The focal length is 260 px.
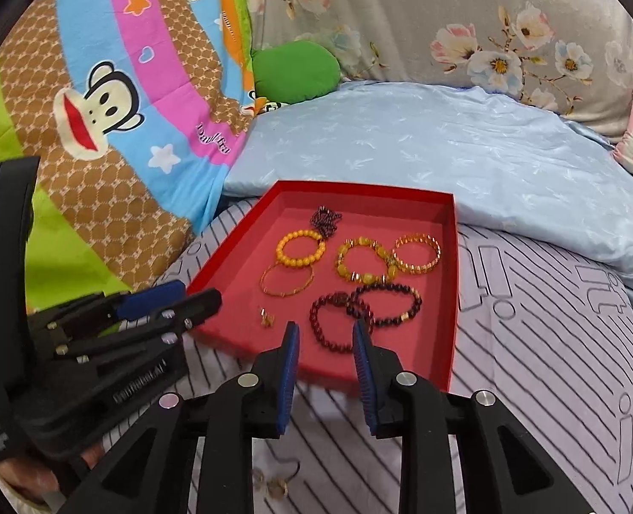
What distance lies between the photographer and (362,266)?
288 millimetres

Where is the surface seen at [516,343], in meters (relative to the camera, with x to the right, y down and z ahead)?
(0.186, 0.079, 0.185)

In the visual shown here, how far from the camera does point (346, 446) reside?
0.160 meters

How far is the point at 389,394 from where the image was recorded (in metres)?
0.073

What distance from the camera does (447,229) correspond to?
0.930 ft

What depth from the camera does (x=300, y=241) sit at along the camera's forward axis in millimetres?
336

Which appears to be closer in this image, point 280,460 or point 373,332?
point 280,460

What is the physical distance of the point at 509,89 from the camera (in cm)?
63.6

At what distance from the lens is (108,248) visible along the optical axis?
1.066 feet

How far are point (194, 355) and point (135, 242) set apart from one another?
0.801 ft

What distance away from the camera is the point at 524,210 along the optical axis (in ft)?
0.864

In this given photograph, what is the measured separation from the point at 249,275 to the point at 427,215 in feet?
0.770

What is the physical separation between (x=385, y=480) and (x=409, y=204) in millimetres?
299

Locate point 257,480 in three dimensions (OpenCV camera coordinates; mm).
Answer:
(-48, 171, 146)

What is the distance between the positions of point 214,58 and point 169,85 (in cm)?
16.5

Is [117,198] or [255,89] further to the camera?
[255,89]

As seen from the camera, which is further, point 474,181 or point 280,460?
point 474,181

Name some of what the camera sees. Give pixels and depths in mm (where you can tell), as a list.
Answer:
- dark red bead bracelet [316, 320]
- ring [267, 318]
- tray [454, 302]: 184 mm
